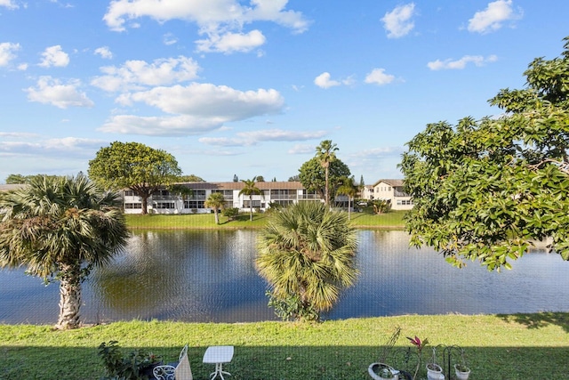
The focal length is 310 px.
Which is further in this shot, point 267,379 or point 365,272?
point 365,272

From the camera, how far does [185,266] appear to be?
19.2m

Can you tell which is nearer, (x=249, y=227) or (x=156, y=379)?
(x=156, y=379)

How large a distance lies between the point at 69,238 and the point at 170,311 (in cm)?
500

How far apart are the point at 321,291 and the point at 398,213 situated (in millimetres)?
41004

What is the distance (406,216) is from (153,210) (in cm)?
5083

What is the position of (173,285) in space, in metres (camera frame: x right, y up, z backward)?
(-5.44, -4.67, -15.22)

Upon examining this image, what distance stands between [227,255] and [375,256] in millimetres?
10575

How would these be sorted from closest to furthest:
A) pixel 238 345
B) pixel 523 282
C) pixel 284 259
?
pixel 238 345
pixel 284 259
pixel 523 282

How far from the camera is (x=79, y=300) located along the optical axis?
9344 millimetres

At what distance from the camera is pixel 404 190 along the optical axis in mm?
7211

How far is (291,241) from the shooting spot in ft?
29.9

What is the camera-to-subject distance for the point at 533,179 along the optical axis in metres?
4.24

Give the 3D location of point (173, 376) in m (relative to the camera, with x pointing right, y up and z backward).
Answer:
(-1.76, -2.97, -4.93)

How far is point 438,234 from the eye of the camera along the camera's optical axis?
5.94m

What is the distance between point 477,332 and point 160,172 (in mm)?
44656

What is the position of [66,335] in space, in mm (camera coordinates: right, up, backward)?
(-5642, -3769, -8008)

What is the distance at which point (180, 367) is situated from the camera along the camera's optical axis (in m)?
4.72

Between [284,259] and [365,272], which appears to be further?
[365,272]

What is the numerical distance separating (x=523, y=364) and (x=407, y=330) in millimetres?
2616

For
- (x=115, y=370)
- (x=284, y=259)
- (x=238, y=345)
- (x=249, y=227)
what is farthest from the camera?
(x=249, y=227)

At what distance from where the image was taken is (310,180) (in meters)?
50.3

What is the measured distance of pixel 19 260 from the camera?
857 centimetres
